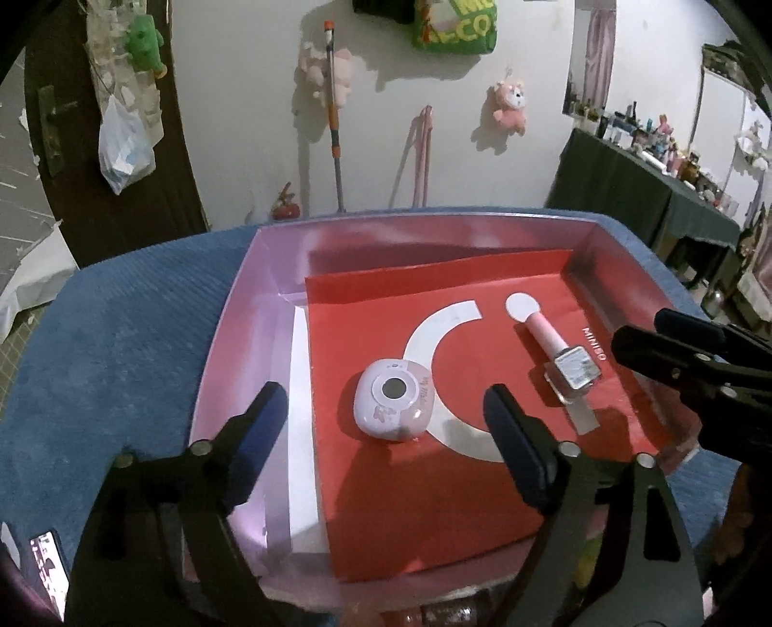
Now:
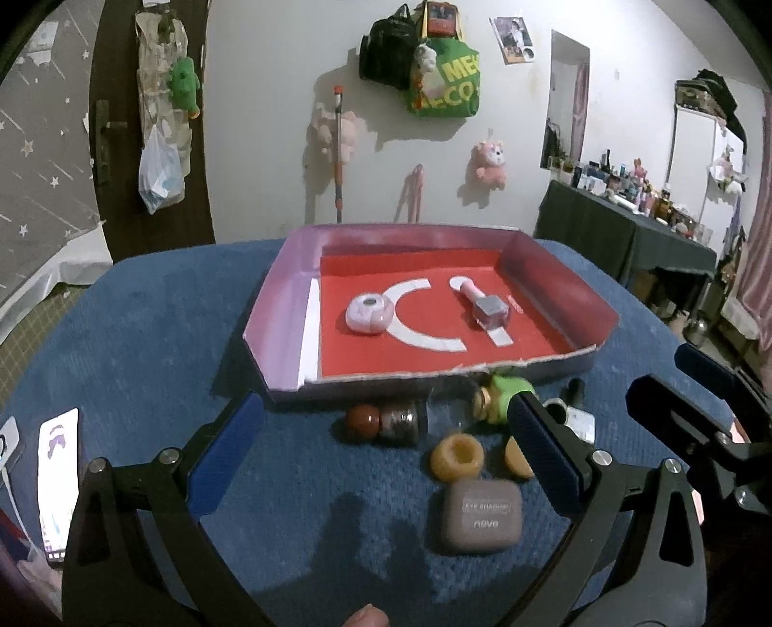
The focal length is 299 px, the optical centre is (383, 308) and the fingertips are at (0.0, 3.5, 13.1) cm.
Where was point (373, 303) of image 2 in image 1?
[401, 393]
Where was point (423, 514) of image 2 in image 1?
out of view
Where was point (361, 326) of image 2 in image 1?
[383, 433]
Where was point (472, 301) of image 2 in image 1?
[547, 353]
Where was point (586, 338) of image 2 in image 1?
[678, 411]
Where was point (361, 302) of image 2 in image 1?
[379, 387]
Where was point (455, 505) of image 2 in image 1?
out of view
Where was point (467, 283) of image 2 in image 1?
[536, 315]
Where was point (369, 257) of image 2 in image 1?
[383, 272]
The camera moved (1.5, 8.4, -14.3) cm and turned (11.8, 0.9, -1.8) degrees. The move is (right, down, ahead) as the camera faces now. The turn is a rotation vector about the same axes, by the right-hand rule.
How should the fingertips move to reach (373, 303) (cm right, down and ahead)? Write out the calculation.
Match in image 1: (401, 393)
Lens distortion: small
Without the rotation = (401, 393) rotated by (-11.8, -0.9, 1.8) degrees = (394, 465)
Shift in y = 465 − 303 = 162 px
Pixels from centre = 465 − 308 = 157 px
Depth = (focal length × move down − pixels from centre × move ahead) ÷ shift = (299 × 8.4 − 157 × (-14.3)) ÷ 162 = (2511.6 − (-2245.1)) ÷ 162 = 4756.7 ÷ 162 = 29.4 cm
Right of the camera = (x − centre x) × depth ÷ focal length = (373 − 383) × 29.4 ÷ 299 = -1.0 cm
Down from the camera = (y − centre y) × depth ÷ focal length = (303 − 308) × 29.4 ÷ 299 = -0.5 cm
Offset = (right, down, depth) − fingertips = (-1.0, -0.5, 29.4) − (0.0, 3.5, 13.1) = (-1.0, -4.0, 16.3) cm
Would the fingertips close on that exact spot? no
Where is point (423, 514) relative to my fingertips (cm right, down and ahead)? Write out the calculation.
Match in image 1: out of view, so can't triangulate
Estimated depth ≈ 15.1 cm
Right of the camera ≈ 2.5 cm
Down from the camera ≈ 12.7 cm
Offset = (right, down, depth) − fingertips = (2.5, 12.7, 15.1) − (0.0, 3.5, 13.1) = (2.5, 9.2, 2.0) cm
Would the fingertips close on that exact spot? no
